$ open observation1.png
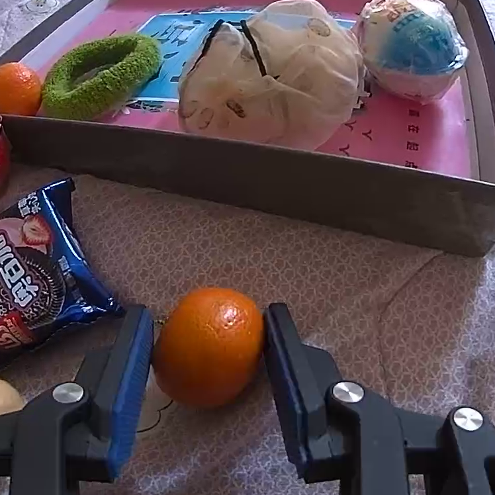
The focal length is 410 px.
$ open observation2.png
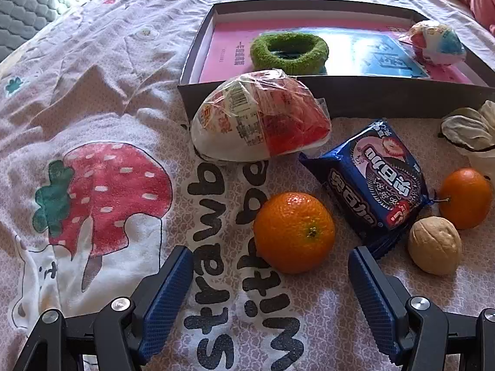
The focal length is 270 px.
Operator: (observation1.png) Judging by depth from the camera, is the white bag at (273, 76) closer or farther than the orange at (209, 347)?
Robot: farther
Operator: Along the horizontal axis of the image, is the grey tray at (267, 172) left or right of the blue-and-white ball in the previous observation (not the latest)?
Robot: left
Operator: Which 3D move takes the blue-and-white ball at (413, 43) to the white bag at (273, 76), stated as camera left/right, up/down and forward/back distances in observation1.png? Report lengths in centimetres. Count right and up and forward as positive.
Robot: [-6.2, -1.9, +0.4]
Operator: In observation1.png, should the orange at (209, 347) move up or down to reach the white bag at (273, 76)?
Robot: up
